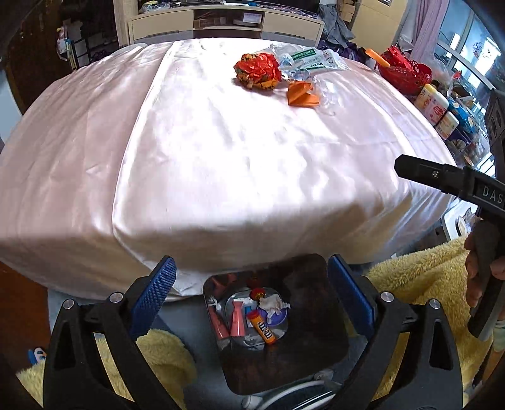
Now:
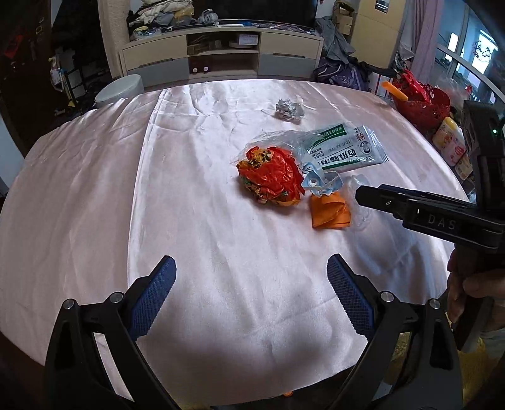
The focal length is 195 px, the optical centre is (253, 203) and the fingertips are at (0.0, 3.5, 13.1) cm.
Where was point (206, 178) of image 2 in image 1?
[209, 77]
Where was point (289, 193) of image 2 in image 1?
[269, 75]
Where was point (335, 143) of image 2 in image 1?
[308, 59]
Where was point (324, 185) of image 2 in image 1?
[297, 76]
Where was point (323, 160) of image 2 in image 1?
[299, 66]
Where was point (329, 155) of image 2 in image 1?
[303, 66]
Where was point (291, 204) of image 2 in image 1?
[271, 84]
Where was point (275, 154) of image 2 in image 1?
[261, 54]
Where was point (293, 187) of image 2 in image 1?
[272, 72]
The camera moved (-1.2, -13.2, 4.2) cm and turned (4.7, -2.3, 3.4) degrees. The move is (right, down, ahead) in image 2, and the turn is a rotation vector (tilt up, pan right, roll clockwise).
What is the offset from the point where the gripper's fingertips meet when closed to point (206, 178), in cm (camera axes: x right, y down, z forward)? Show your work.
Same point in image 1: (209, 77)
Lens distortion: too large to triangulate
Estimated depth ≈ 21.0 cm
Right of the camera = (x - centre x) * depth / focal length = (206 - 253) * 21.0 / 195 = -5.1 cm
Down from the camera = (y - centre y) * depth / focal length = (178 - 203) * 21.0 / 195 = -2.7 cm
Offset = (right, down, depth) - fingertips = (-5.1, -2.7, 21.0) - (0.0, 3.5, 13.1) = (-5.1, -6.2, 7.9) cm
Between the fingers? no
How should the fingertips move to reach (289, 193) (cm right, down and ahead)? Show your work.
Same point in image 1: (269, 75)
Lens distortion: too large to triangulate
Estimated depth ≈ 17.2 cm
Right of the camera = (x - centre x) * depth / focal length = (289 - 253) * 17.2 / 195 = 3.2 cm
Down from the camera = (y - centre y) * depth / focal length = (193 - 203) * 17.2 / 195 = -0.9 cm
Offset = (right, down, depth) - fingertips = (3.2, -0.9, 17.2) - (0.0, 3.5, 13.1) = (3.2, -4.4, 4.1) cm
Between the fingers? no
